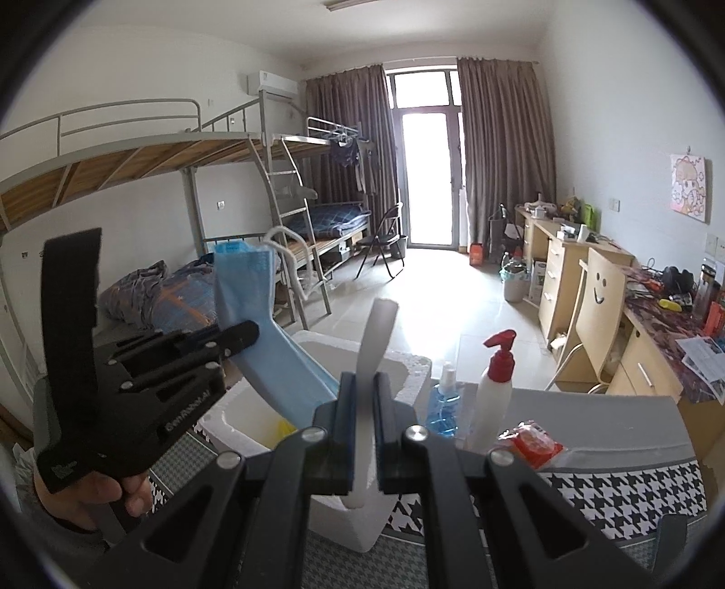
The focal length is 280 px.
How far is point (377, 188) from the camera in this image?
344.4cm

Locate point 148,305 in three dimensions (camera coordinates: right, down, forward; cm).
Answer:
(-128.2, -2.1, 129.7)

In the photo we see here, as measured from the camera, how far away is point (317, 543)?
23.0 cm

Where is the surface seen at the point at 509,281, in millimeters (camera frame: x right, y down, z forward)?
(1291, -245, 2198)

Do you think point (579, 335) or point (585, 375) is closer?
point (579, 335)

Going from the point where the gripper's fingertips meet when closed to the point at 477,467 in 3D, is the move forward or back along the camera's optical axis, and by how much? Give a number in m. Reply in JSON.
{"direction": "back", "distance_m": 0.068}

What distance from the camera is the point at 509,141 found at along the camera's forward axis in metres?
2.61

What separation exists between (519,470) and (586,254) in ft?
5.77

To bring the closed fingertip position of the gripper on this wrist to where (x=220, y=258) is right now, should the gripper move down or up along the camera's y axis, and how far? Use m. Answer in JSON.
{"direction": "up", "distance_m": 0.067}

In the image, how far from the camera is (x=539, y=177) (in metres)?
2.65

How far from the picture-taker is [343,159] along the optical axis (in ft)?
8.53

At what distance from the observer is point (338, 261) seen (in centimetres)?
318.2

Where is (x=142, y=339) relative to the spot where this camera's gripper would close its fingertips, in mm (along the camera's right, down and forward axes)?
(-155, -15, 19)

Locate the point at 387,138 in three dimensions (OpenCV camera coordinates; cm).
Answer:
(31.4, -221.5, 312.8)

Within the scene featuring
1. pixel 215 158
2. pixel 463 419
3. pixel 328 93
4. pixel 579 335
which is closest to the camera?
pixel 463 419

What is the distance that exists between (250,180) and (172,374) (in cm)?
324.6

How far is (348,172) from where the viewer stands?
11.459 feet

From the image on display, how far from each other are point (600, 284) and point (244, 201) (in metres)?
3.16

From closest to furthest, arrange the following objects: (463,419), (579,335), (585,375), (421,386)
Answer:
1. (421,386)
2. (463,419)
3. (579,335)
4. (585,375)

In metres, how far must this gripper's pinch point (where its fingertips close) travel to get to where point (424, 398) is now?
0.16

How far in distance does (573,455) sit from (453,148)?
3719mm

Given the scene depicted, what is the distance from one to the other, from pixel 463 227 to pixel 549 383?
2.71 metres

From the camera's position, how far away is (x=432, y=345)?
184.9 centimetres

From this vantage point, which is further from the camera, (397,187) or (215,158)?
(397,187)

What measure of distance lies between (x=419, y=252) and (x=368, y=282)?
3.752 feet

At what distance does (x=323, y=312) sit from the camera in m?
2.36

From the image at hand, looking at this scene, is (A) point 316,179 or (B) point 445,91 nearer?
(B) point 445,91
